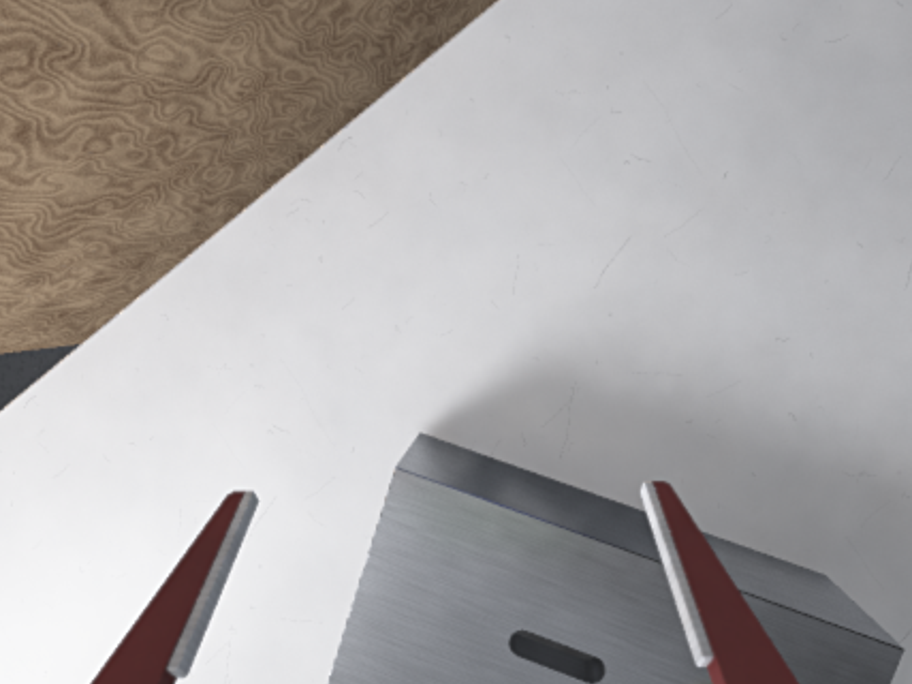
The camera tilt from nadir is 10°.
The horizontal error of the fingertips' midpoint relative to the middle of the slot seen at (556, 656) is 8.4 cm.
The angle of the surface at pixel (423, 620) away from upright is 90°.
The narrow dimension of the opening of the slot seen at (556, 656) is 1.0 cm.
